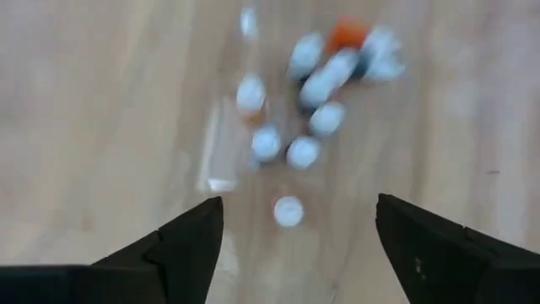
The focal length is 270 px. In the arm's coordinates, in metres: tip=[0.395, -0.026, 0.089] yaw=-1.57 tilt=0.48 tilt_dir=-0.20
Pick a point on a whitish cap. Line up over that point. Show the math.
Whitish cap: pixel (288, 208)
Going straight down, the gripper lands at: (274, 196)
Gap right in the picture ~ 0.005 m
Gap up in the picture ~ -0.007 m
Picture right, in the arm's axes = (cos(yaw), sin(yaw)) = (cos(-1.57), sin(-1.57)) = (0.001, -1.000)
Picture up, in the arm's axes = (-sin(yaw), cos(yaw)) = (1.000, 0.001)
Move = gap right * picture right + gap up * picture up = 0.005 * (0.001, -1.000) + (-0.007) * (1.000, 0.001) = (-0.007, -0.005) m
Goal = tip + move = (0.395, -0.026) + (-0.007, -0.005) = (0.388, -0.031) m
Length of the move = sqrt((-0.007)**2 + (-0.005)**2) = 0.009 m
Lined up already (within 0.02 m)? 0.009 < 0.02, so yes
